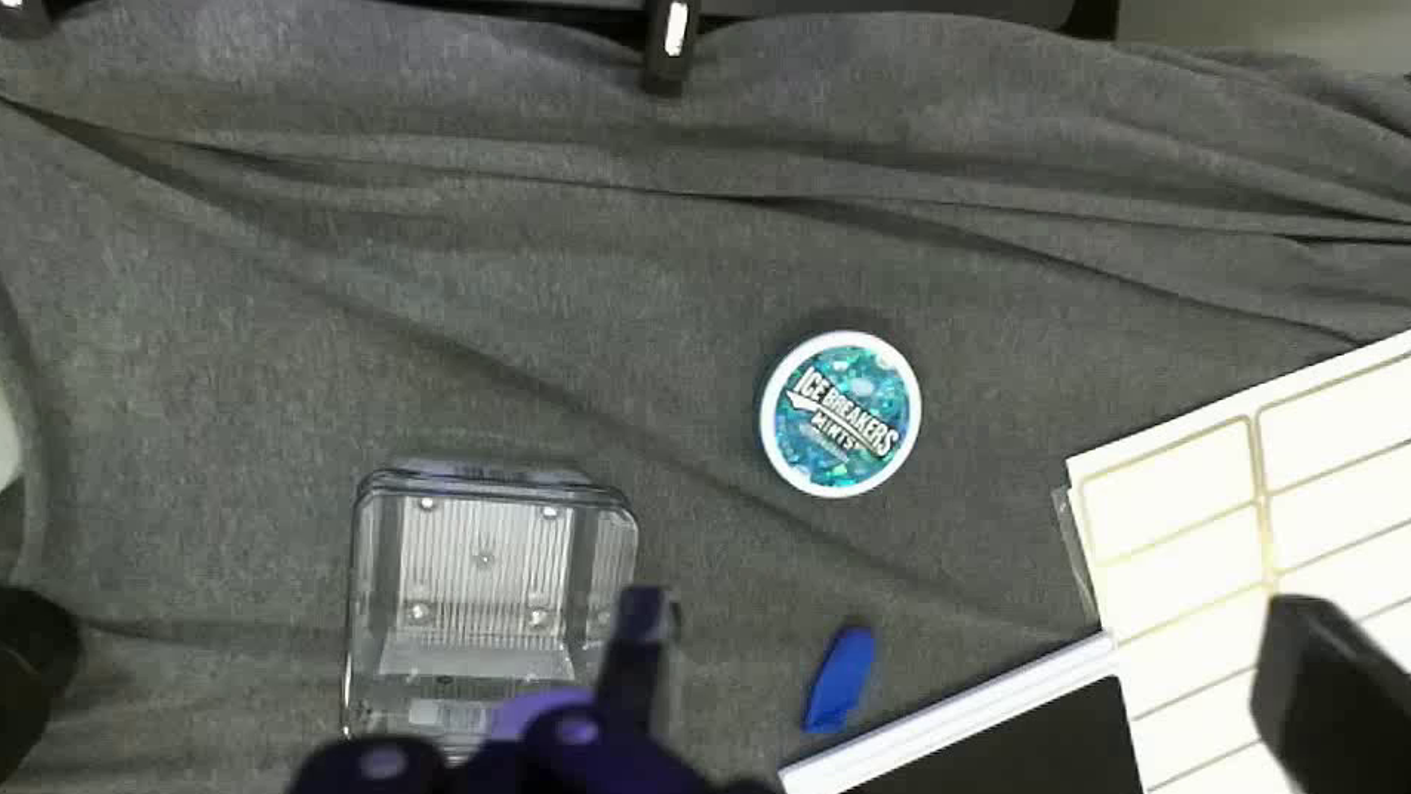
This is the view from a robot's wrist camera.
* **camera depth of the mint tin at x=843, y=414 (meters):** 0.498
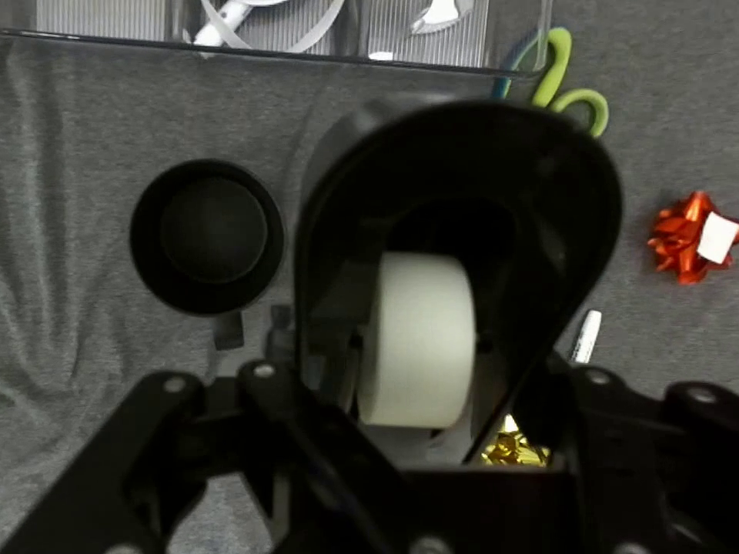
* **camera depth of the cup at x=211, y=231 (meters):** 0.380
